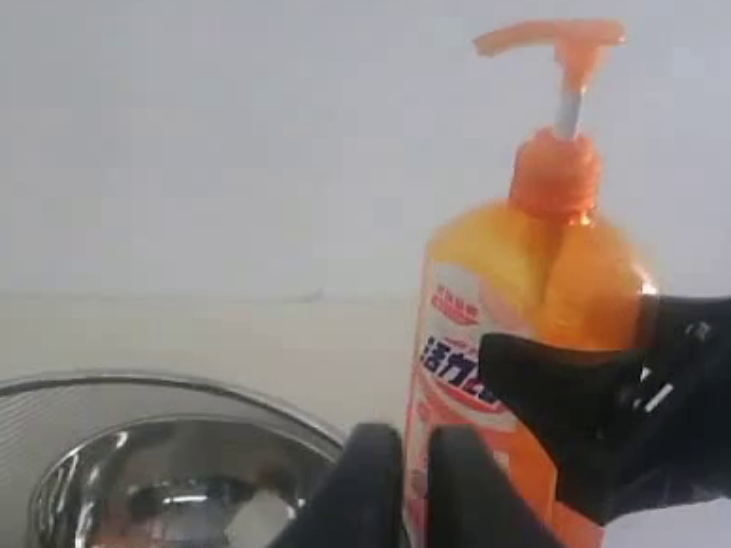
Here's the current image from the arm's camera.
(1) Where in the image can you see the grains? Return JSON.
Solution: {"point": null}
(2) In this picture, how far from the camera is pixel (x=194, y=108) in meters? Roughly is fine. Return JSON.
Solution: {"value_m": 0.61}
(3) Where in the image do you see a bottle, and how far from the camera (in meters)? Return JSON.
Solution: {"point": [517, 290], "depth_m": 0.33}
